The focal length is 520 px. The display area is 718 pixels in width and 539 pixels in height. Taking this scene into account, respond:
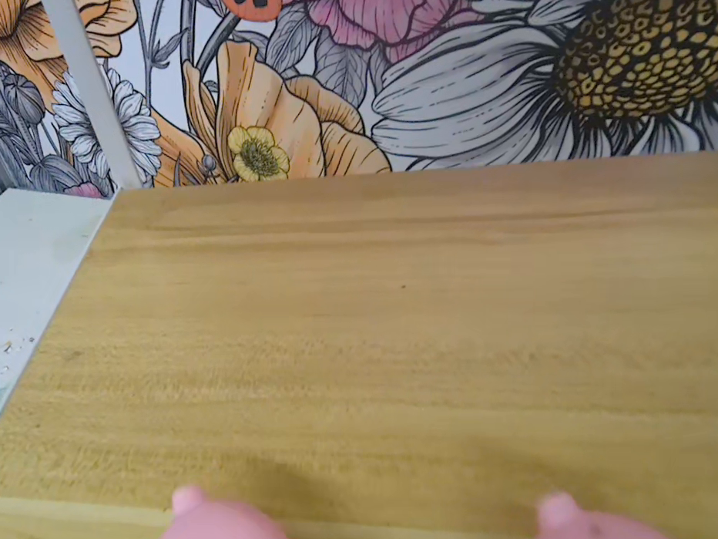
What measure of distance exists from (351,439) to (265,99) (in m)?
0.376

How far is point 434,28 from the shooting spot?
1.292 ft

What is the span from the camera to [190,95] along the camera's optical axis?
0.468 meters

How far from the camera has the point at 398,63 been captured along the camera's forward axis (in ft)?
1.352

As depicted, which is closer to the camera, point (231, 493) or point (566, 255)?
point (231, 493)

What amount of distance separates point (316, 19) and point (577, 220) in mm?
285

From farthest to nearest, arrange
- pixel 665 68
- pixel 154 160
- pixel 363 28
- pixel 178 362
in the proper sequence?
pixel 154 160 → pixel 363 28 → pixel 665 68 → pixel 178 362

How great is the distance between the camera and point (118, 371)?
14.5 centimetres

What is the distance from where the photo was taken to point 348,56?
41.7cm

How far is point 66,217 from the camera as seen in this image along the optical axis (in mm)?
504

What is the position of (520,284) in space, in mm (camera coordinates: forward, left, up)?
(169, -46, -6)

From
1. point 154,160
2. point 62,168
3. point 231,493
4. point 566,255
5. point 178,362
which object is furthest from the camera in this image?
point 62,168

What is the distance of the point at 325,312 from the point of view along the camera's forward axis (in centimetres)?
16.2

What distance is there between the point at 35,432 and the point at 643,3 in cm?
38.7

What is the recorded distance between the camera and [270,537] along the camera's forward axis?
8.9cm

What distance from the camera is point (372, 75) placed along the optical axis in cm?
42.1

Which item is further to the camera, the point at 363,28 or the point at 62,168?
the point at 62,168

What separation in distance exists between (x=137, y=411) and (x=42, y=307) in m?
0.344

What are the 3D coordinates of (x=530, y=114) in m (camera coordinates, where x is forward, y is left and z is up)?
(0.412, -0.113, 0.097)

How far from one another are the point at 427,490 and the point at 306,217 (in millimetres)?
109

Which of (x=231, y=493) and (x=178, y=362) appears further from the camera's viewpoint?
(x=178, y=362)

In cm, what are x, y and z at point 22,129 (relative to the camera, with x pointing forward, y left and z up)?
(54.0, 37.6, 14.9)
